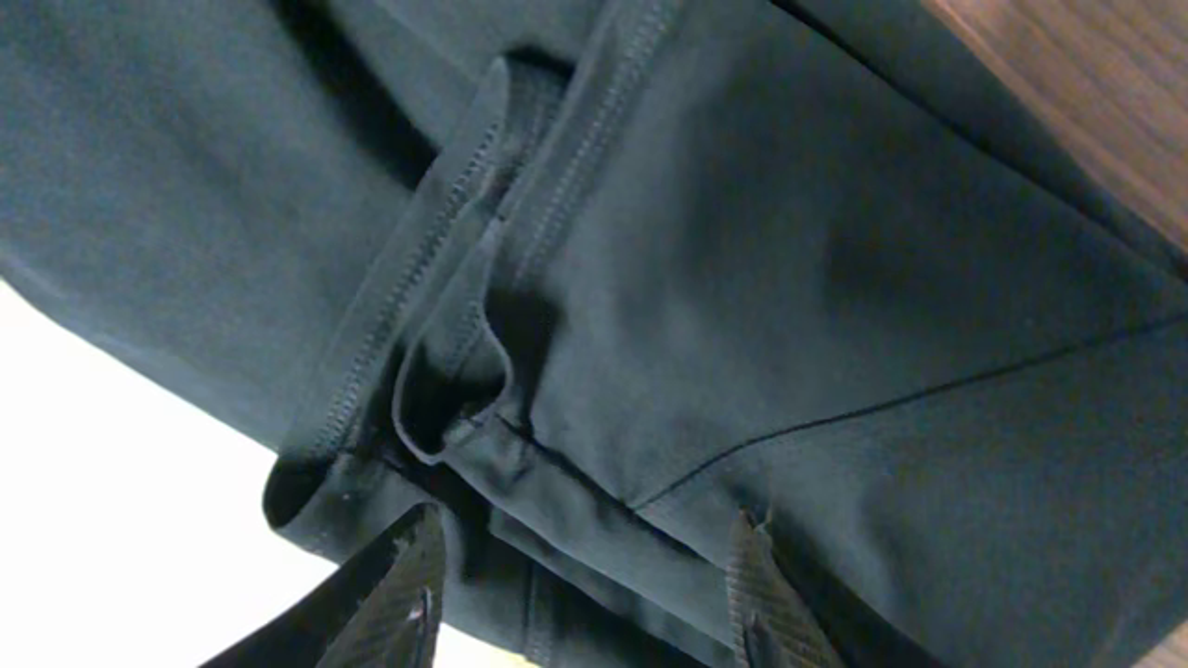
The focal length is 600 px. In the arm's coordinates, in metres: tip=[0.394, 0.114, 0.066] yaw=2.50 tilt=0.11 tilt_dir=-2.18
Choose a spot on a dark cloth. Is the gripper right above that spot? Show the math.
Dark cloth: pixel (620, 269)
Spot straight below the gripper: (590, 398)
Offset right in the picture ≈ 0.007 m
Offset up in the picture ≈ 0.034 m
Picture right, in the arm's axes = (cos(yaw), sin(yaw)) = (cos(2.50), sin(2.50)) = (-0.801, 0.598)
Picture up, in the arm's axes = (-sin(yaw), cos(yaw)) = (-0.598, -0.801)
Move = offset right × picture right + offset up × picture up = 0.007 × (-0.801, 0.598) + 0.034 × (-0.598, -0.801) = (-0.026, -0.023) m
Goal = tip + move = (0.394, 0.114) + (-0.026, -0.023) = (0.368, 0.091) m
Length of the move = √((-0.026)² + (-0.023)²) = 0.035 m
Lined up (within 0.02 m)? 0.035 ≥ 0.02, so no
